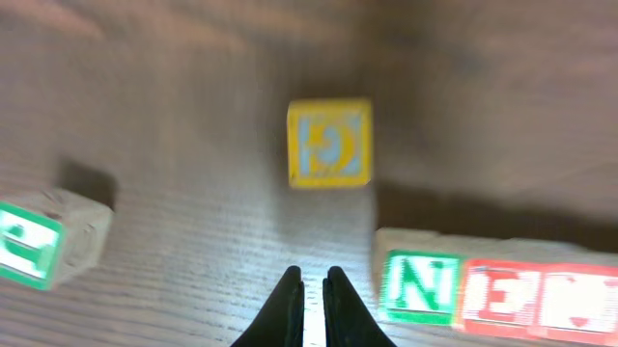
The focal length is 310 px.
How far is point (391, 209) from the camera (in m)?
0.149
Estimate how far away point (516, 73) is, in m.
0.141
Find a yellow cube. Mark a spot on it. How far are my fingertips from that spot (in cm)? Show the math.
Where the fingertips would meet: pixel (308, 285), depth ≈ 9.5 cm
Yellow cube: pixel (329, 123), depth ≈ 11.6 cm
Forward = object depth − fingertip depth = 11.6 − 9.5 = 2.1 cm
Right of the fingertips ≈ 0.8 cm
Down from the fingertips ≈ -5.2 cm
Distance = √(forward² + right² + down²) = √(2.1² + 0.8² + (-5.2)²) = 5.7 cm
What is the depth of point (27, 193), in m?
0.156
